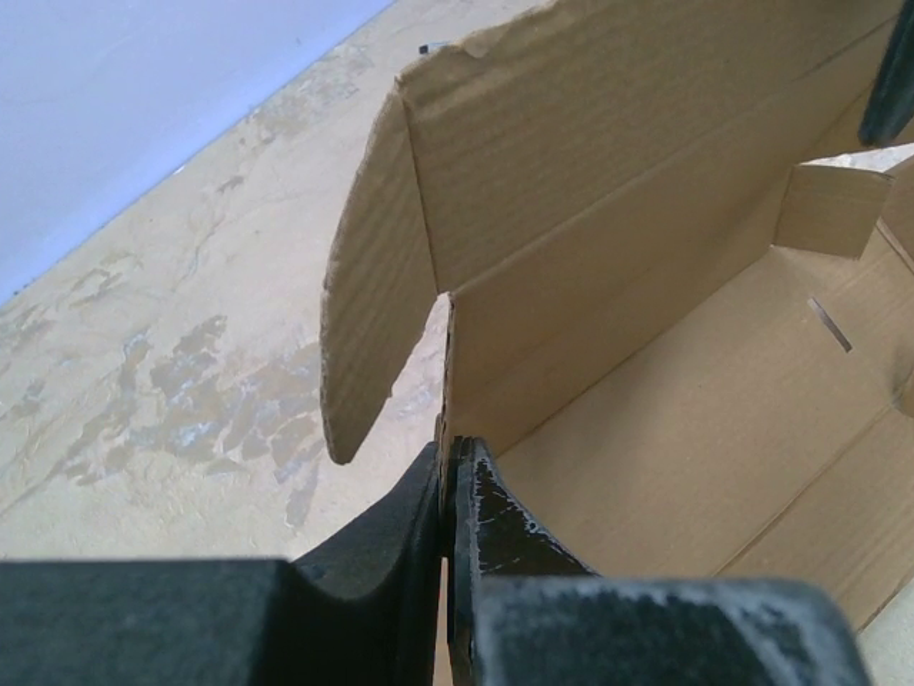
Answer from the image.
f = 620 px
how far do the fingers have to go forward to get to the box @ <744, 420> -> 7.6 centimetres or so.
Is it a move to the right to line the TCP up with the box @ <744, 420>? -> yes
